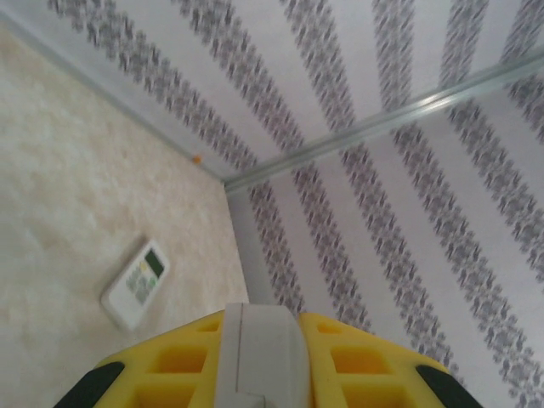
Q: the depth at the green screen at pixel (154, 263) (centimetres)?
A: 46.5 cm or so.
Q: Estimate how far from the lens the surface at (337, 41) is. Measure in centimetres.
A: Looks like 59.2 cm.
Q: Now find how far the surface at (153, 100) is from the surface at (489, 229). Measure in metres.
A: 0.726 m
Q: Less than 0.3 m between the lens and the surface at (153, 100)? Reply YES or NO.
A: NO
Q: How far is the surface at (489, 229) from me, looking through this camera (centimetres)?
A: It's about 70.1 cm away.
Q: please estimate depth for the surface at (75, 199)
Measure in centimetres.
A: It's about 39.4 cm away.
